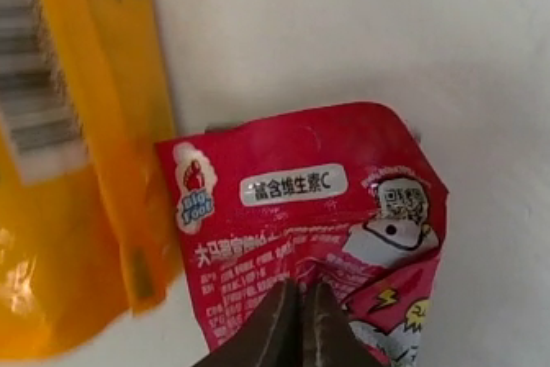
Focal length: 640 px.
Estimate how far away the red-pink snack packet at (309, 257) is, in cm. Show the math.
Actual size ≈ 6.7 cm
Opposite edges: (188, 285), (445, 226)
Size in pixels = sqrt((445 - 188)^2 + (285 - 226)^2) = 264 px
Distance from the camera = focal length * actual size / size in pixels = 640 * 6.7 / 264 = 16.2 cm
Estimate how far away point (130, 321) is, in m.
0.212
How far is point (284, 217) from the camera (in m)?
0.156
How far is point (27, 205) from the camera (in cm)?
13.5
